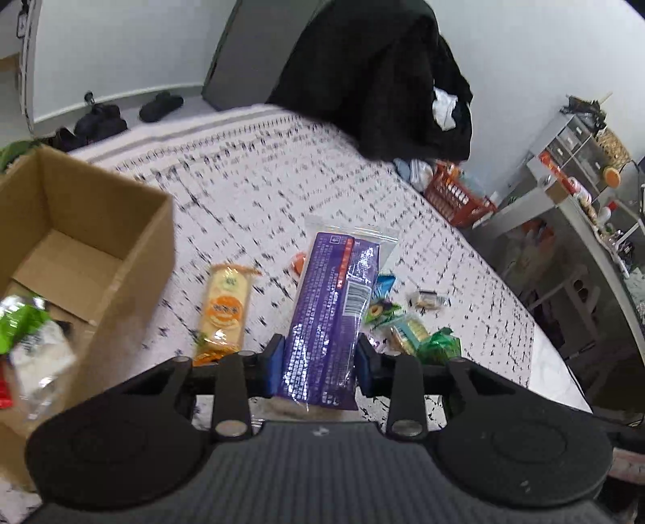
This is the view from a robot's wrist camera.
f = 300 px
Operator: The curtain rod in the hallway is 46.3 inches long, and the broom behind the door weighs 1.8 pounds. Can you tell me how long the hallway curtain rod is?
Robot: 46.3 inches.
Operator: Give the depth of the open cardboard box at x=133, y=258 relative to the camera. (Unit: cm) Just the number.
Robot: 14.2
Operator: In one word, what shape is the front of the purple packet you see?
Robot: Rectangular
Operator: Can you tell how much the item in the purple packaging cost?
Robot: No, I can't tell its price.
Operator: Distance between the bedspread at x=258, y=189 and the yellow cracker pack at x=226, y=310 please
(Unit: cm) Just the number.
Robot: 18.4
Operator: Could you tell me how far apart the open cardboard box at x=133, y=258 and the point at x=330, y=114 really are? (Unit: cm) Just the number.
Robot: 49.2
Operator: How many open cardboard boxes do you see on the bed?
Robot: One.
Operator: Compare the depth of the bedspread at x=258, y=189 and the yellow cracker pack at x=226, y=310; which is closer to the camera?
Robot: yellow cracker pack
